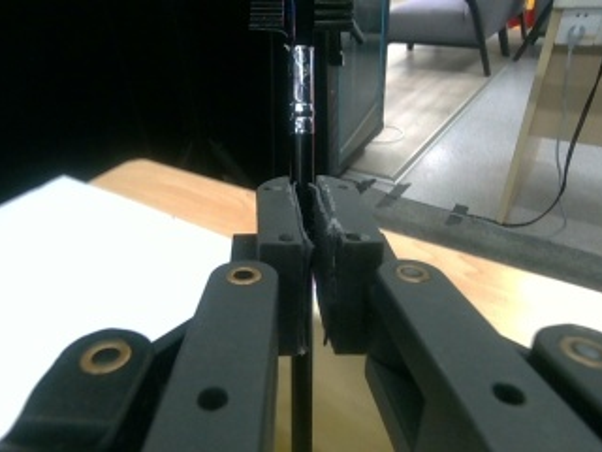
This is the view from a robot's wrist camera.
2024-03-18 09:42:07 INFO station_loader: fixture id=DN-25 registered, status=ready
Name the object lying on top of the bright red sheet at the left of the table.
The sheet at the left of the table is white, not red, and no object can be seen lying on it.
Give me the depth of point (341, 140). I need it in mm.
1696mm
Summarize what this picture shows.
A dark two-jawed gripper holds a slim upright item over a table, with a chair and part of a room's floor in the background.
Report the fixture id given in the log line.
DN-25
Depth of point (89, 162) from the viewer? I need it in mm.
1133mm
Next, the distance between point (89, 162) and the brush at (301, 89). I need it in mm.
1205mm
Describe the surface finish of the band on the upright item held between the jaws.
The band is shiny and silvery, with a metallic look.
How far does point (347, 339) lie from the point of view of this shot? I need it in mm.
87mm
